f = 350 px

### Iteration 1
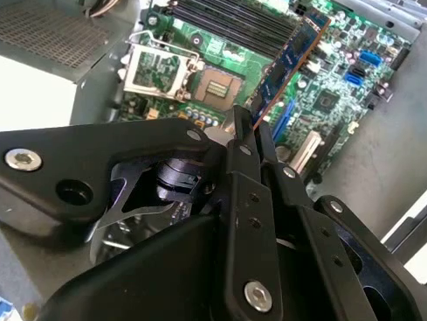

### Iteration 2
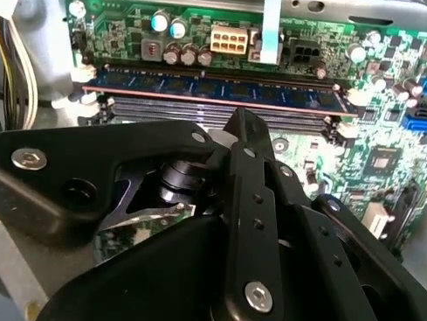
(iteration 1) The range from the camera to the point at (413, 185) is 0.273 meters.
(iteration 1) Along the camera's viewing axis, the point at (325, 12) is 0.304 meters out.
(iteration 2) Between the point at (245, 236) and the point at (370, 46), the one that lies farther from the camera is the point at (370, 46).
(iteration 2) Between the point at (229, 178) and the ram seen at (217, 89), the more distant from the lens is the ram seen at (217, 89).
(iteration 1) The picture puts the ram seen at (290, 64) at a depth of 0.140 meters.
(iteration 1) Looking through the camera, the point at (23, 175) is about 0.069 meters away.
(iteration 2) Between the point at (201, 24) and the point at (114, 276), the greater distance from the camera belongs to the point at (201, 24).
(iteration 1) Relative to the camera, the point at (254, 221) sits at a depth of 0.085 meters.
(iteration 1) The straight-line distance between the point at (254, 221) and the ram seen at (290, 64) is 0.081 meters.
